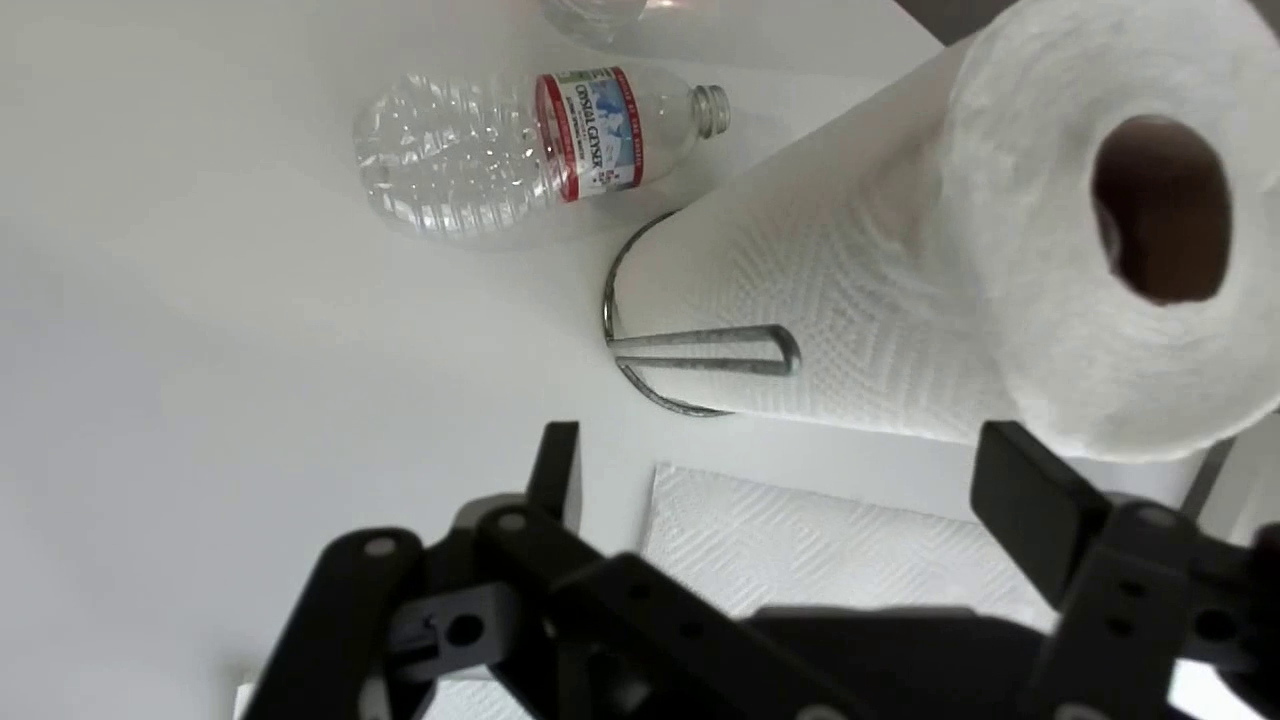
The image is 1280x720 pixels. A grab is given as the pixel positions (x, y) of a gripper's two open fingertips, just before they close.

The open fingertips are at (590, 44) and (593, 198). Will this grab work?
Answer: No

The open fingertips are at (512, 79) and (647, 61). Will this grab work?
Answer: No

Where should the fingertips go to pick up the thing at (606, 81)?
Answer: [[523, 131], [658, 115]]

